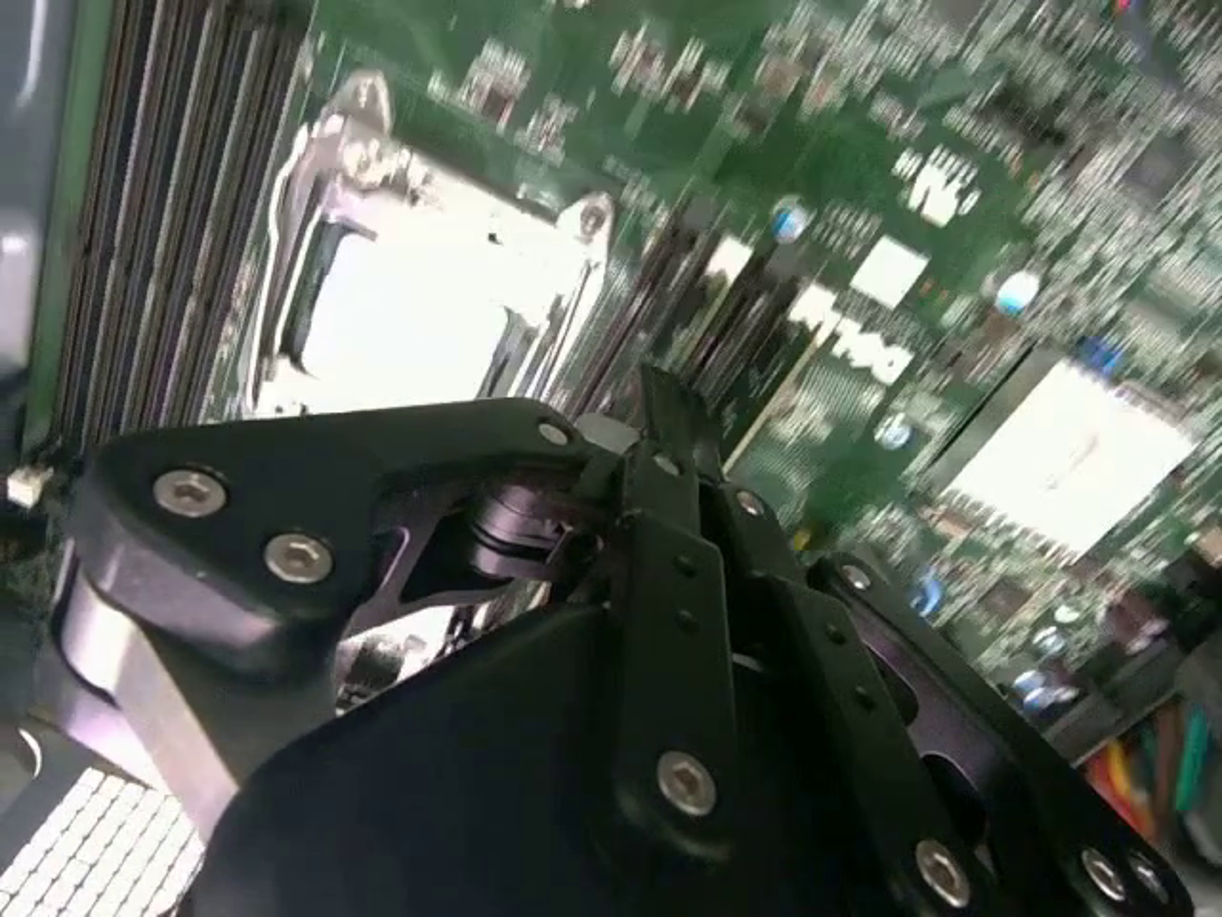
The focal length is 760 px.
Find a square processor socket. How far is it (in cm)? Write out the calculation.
Pixel: (1062, 453)
Endpoints: (989, 399), (1124, 517)
Span in the image = √((1124 - 989)² + (517 - 399)²) = 179 px
Physical span ≈ 4.7 cm
Depth = focal length × physical span / span in the image = 760 × 4.7 / 179 = 20.0 cm
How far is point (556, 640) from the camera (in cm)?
8.1
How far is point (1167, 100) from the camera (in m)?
0.154
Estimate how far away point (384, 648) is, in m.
0.246
